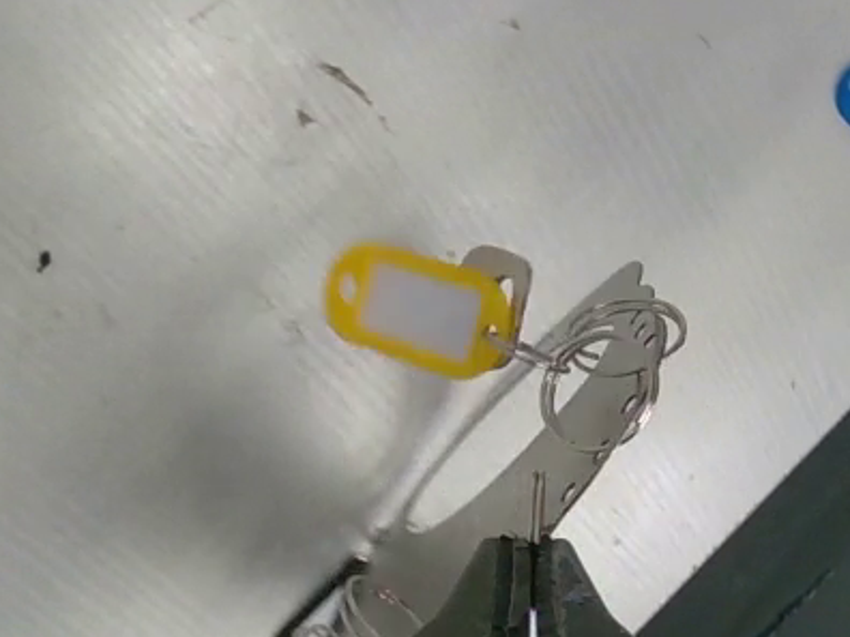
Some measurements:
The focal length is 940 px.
the yellow tag longest dimension - 0.060 m
required jaw opening for the yellow tag - 0.033 m
the yellow tag z-depth - 0.289 m
